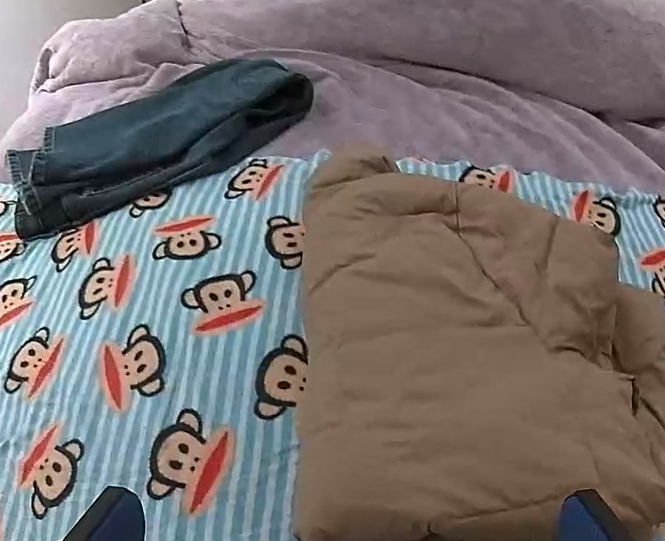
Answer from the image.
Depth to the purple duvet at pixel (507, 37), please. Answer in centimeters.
77.9 cm

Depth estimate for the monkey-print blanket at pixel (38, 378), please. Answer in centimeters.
46.7 cm

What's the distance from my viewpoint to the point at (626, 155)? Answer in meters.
0.706 m

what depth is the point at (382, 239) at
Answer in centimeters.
42.0 cm

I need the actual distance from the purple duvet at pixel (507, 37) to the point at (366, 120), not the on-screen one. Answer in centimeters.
30.9 cm

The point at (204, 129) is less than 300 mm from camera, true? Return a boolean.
False

